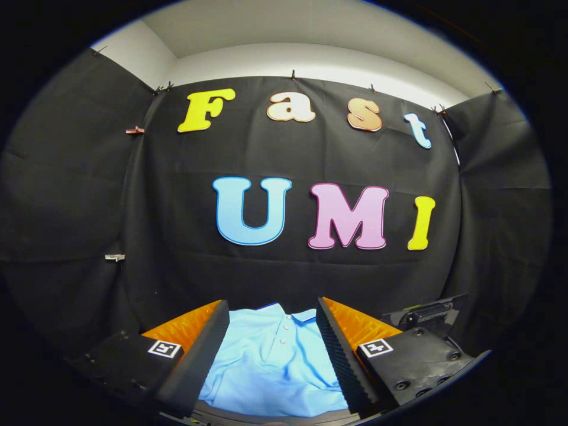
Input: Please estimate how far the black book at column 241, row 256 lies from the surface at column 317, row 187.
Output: Can't see any black book.
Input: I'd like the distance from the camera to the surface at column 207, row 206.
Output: 30.7 inches.
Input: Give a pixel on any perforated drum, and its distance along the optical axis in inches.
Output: Not in the image.
